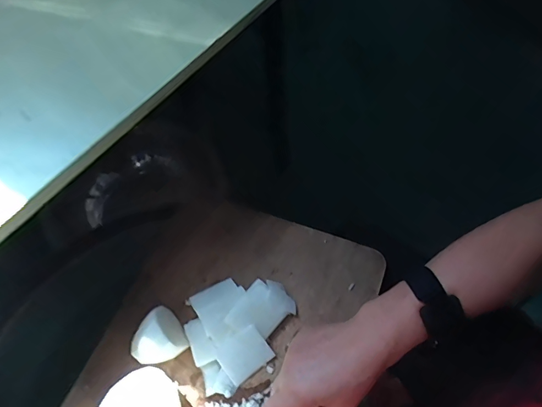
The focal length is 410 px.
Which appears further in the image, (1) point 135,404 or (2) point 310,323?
(2) point 310,323

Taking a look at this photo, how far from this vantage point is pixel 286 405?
1.127 feet

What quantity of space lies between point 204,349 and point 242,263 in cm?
11.6

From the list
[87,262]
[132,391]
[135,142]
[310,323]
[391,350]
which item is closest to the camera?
[391,350]

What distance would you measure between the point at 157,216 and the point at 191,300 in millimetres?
158

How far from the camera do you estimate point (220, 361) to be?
1.533 feet

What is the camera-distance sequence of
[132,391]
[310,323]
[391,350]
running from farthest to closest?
[310,323] → [132,391] → [391,350]

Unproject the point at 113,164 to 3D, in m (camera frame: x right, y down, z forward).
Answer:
(-0.421, -0.107, 1.221)

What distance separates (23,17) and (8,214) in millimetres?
250

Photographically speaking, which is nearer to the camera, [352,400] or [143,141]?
[352,400]

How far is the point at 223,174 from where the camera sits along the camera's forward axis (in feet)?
4.398

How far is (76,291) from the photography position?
588 millimetres

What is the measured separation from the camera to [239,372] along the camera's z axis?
1.528 feet

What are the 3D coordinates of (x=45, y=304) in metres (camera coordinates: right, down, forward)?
(-0.274, 0.127, 0.566)

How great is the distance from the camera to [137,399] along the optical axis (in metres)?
0.446

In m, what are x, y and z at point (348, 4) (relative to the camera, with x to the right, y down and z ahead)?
(0.183, -0.466, 0.936)

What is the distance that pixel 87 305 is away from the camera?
1.942ft

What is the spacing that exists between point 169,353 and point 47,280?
218 millimetres

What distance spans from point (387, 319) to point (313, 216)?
0.994 m

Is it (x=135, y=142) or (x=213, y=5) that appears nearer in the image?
(x=213, y=5)

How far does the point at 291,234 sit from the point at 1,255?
1.126 feet

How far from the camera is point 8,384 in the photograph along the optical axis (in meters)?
0.527

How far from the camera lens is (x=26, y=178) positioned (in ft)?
1.257
